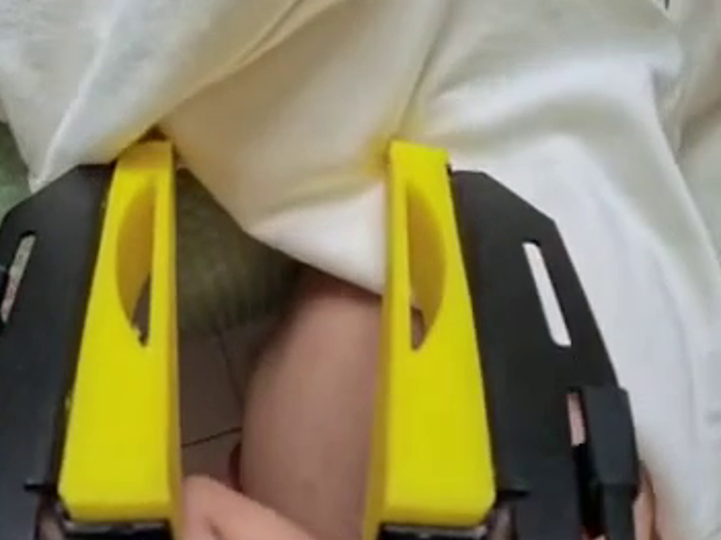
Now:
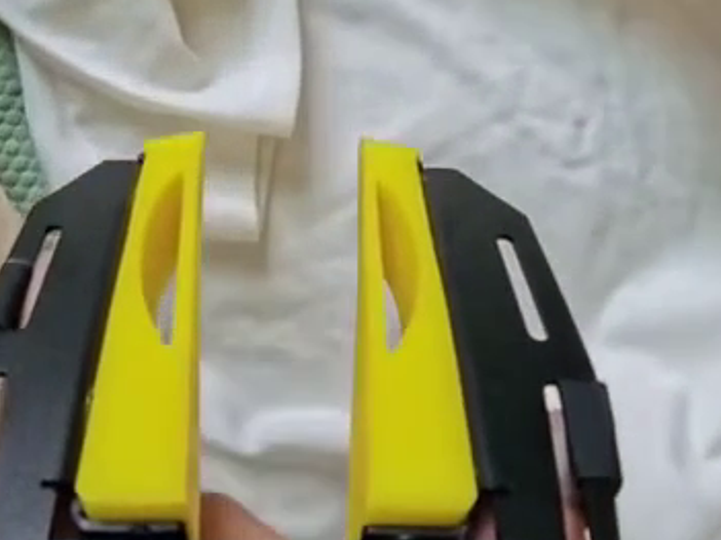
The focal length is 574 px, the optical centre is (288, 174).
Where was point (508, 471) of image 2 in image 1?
on the gripper
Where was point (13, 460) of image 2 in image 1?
on the gripper
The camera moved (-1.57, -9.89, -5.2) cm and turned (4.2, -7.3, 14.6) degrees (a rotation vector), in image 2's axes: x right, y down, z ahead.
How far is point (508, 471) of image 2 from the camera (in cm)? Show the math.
Same point in image 1: it moves with the camera, so can't triangulate
Depth ≈ 6.5 cm
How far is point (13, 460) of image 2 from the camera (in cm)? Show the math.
Same point in image 1: it moves with the camera, so can't triangulate
Depth ≈ 6.3 cm
